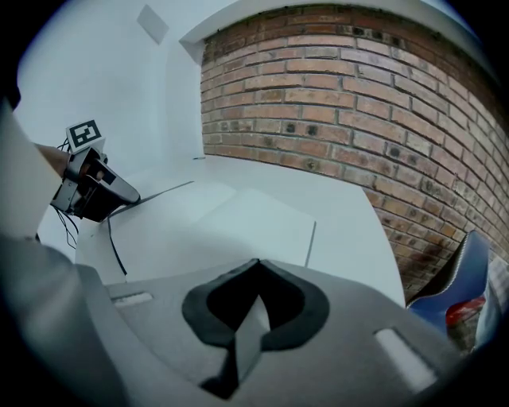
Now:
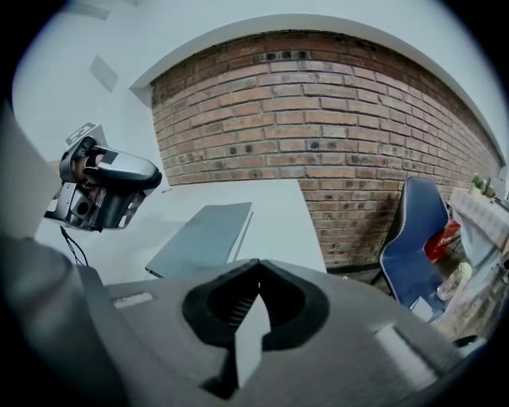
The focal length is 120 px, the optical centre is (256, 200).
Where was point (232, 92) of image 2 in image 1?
[305, 58]
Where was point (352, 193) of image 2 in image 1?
[411, 225]
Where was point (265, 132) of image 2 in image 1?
[339, 115]
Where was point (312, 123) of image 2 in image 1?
[398, 124]
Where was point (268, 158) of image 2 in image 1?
[334, 149]
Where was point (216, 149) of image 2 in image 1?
[270, 121]
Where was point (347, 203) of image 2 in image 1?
[401, 234]
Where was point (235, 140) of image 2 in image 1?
[296, 115]
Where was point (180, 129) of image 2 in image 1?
[230, 92]
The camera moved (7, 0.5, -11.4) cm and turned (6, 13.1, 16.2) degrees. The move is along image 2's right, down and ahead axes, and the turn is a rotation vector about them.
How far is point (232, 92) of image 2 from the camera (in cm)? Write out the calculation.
Same point in image 1: (305, 58)
Lens distortion: too large to triangulate
Depth ≈ 42.5 cm
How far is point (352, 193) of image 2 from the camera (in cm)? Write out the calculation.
Same point in image 1: (411, 225)
Lens distortion: too large to triangulate
Depth ≈ 51.0 cm
